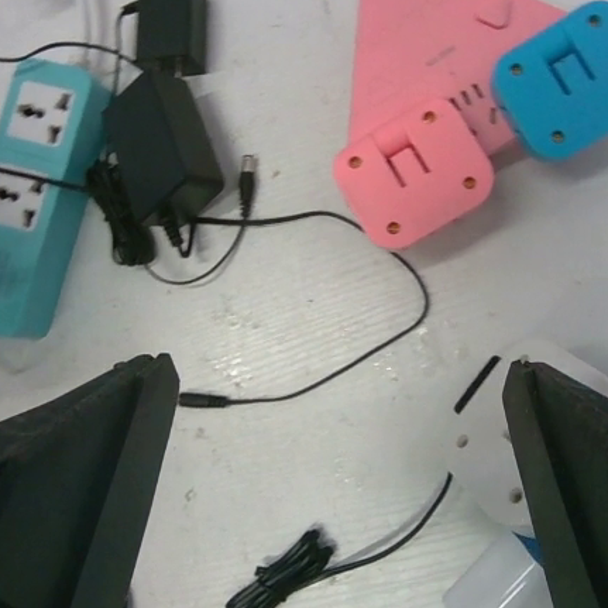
**Question:** Approach-axis distance from fingertips to the black adapter plug at pixel (x=172, y=3), please.
**Answer:** 265 millimeters

**Question:** Lateral shift needed to align the end effector with the black adapter plug at pixel (x=172, y=3)?
**Answer:** 97 millimeters left

